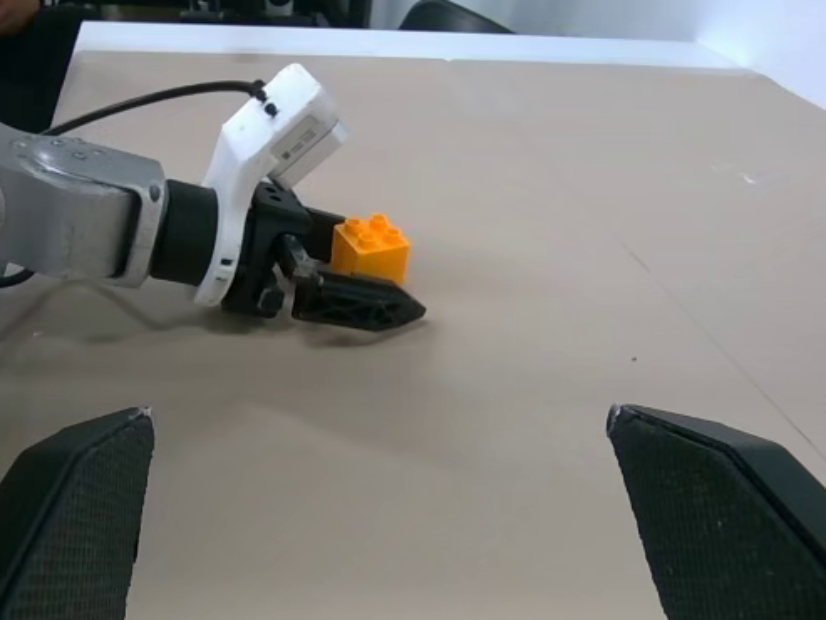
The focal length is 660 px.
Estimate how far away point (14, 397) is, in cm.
29.2
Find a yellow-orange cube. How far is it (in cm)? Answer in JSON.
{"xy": [371, 247], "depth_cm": 34.2}
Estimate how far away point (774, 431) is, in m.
0.308
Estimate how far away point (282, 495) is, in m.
0.262
